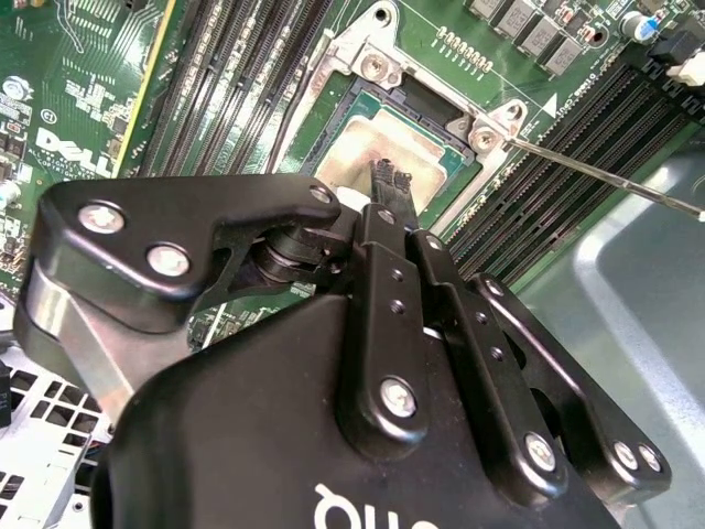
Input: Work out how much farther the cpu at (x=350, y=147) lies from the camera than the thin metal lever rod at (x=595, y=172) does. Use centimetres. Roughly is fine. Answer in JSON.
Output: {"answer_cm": 4}
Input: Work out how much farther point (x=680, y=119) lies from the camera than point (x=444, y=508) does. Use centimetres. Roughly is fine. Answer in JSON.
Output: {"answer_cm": 9}
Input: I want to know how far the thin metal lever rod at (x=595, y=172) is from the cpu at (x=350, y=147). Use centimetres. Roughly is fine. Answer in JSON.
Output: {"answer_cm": 8}
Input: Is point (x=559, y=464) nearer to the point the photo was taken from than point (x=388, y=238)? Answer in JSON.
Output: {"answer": true}
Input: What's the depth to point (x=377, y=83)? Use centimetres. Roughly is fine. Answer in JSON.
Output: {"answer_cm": 14}
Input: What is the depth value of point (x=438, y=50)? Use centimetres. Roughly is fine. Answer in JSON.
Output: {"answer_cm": 14}
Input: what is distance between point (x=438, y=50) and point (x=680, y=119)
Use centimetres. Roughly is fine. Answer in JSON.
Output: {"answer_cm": 9}
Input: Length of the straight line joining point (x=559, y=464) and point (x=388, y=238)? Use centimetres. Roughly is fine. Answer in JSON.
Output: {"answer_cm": 7}
